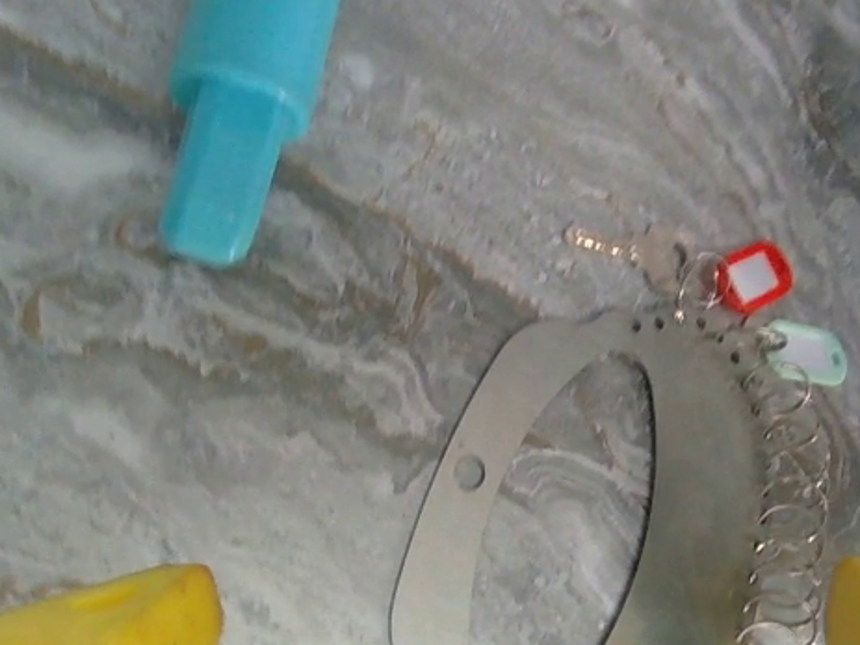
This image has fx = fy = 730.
Question: If the left half of the photo were blacked out, could you still see the red-tagged key at (751, 276)?
A. no B. yes
Answer: B

Question: Suppose you stand behind the camera facing the same way. Which shoulder, right or left, is the red-tagged key at (751, 276) farther from?
A. right B. left
Answer: B

Question: Going to the whitish tag at (810, 355) and then back again, does the gripper move rightward first, in the camera's view?
A. yes B. no
Answer: A

Question: If this image were split down the middle into two tiles, which tile would hold the whitish tag at (810, 355), left or right?
A. right B. left
Answer: A

